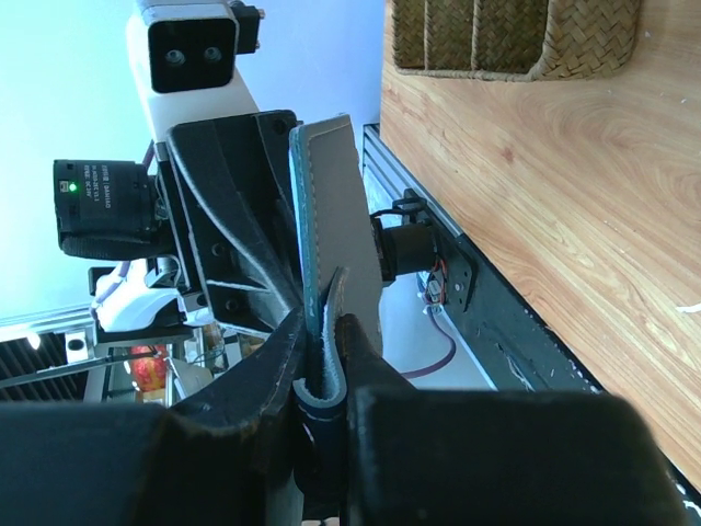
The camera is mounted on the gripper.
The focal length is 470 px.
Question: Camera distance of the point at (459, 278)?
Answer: 0.554 m

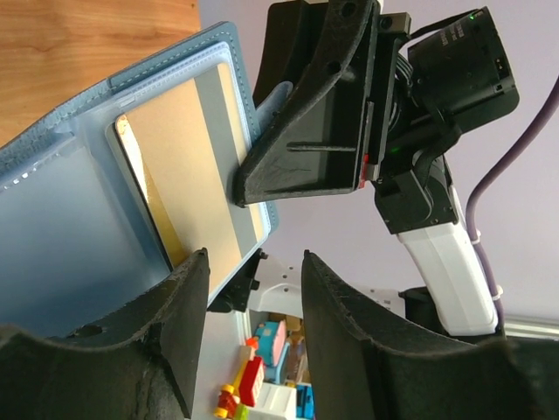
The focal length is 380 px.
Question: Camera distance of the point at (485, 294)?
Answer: 0.394 m

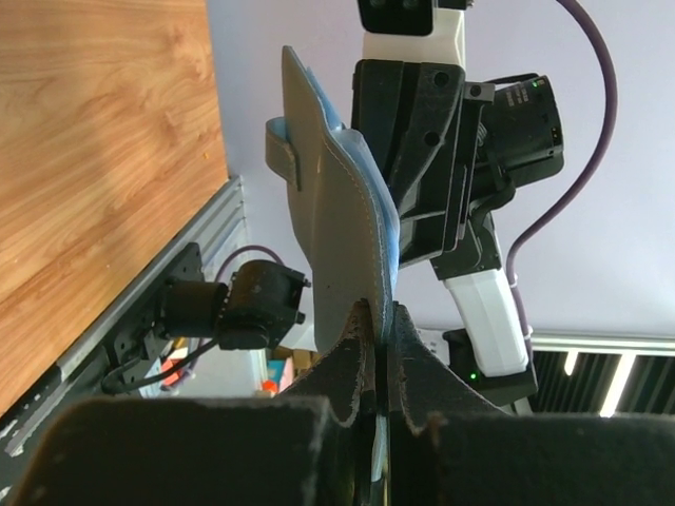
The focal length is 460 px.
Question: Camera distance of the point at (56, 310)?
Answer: 0.361 m

